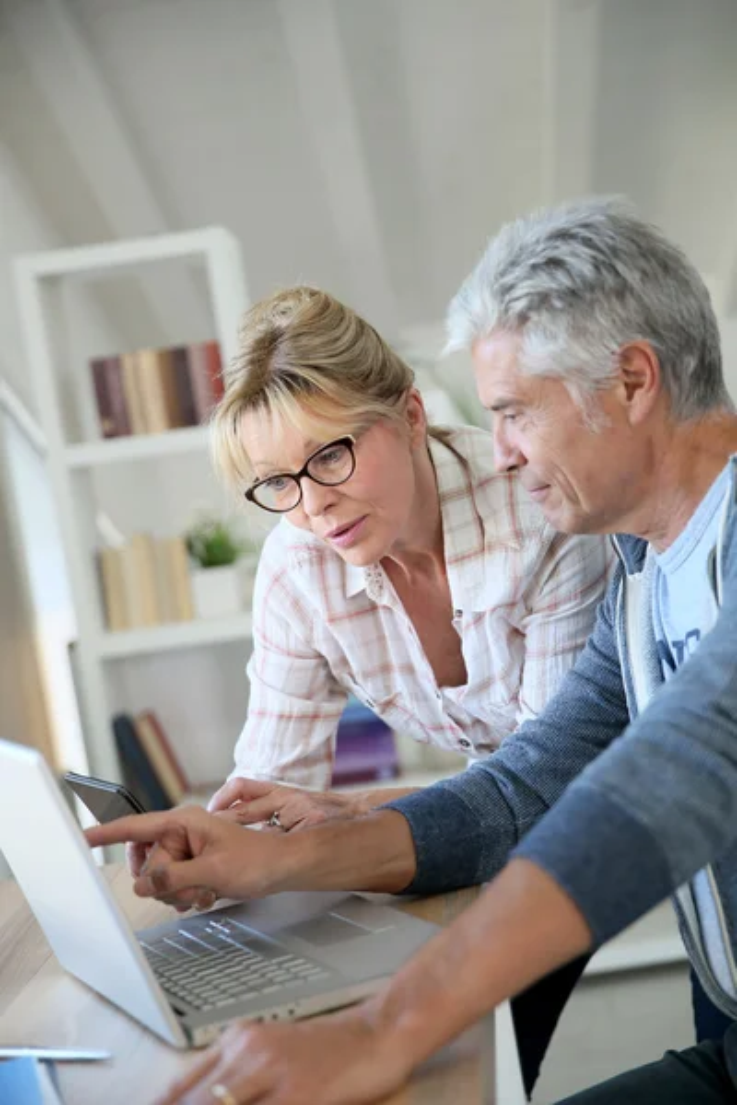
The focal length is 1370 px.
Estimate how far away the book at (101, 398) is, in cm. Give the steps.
Opposite edges: (98, 359), (108, 438)
Actual size ≈ 21.1 cm
Apparent size = √((108 − 98)² + (438 − 359)²) = 80 px
Distance = focal length × actual size / apparent size = 1370 × 21.1 / 80 = 361.3 cm
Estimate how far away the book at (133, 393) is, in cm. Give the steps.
Opposite edges: (127, 353), (138, 435)
Actual size ≈ 21.8 cm
Apparent size = √((138 − 127)² + (435 − 353)²) = 83 px
Distance = focal length × actual size / apparent size = 1370 × 21.8 / 83 = 359.8 cm
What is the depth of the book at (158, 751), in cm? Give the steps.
Opposite edges: (140, 711), (183, 799)
Actual size ≈ 27.8 cm
Apparent size = √((183 − 140)² + (799 − 711)²) = 98 px
Distance = focal length × actual size / apparent size = 1370 × 27.8 / 98 = 388.6 cm
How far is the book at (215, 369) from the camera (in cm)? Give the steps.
Opposite edges: (210, 341), (217, 403)
Actual size ≈ 16.4 cm
Apparent size = √((217 − 210)² + (403 − 341)²) = 62 px
Distance = focal length × actual size / apparent size = 1370 × 16.4 / 62 = 362.4 cm
